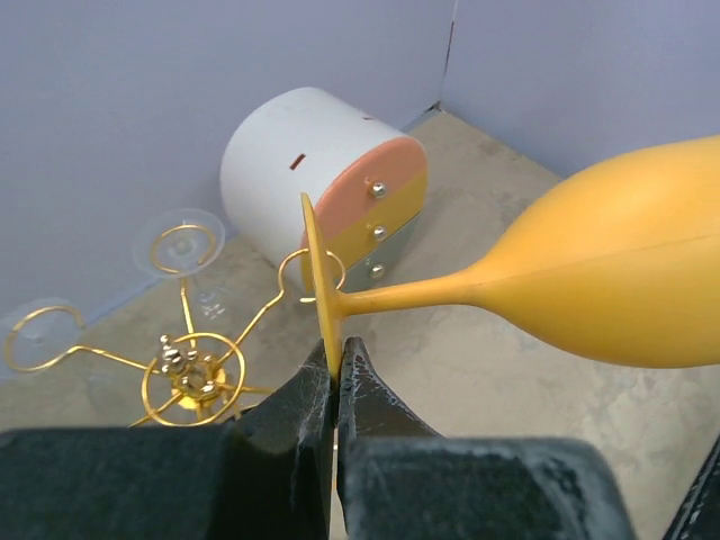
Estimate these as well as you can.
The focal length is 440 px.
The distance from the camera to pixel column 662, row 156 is 14 centimetres.
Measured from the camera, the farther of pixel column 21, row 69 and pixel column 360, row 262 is pixel column 360, row 262.
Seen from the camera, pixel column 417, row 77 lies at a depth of 89 centimetres.
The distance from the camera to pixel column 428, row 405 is 58 centimetres.
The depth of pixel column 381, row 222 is 58 centimetres.
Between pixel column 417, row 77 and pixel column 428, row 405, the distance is 65 centimetres.
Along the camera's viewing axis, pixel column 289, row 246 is 51 centimetres out.
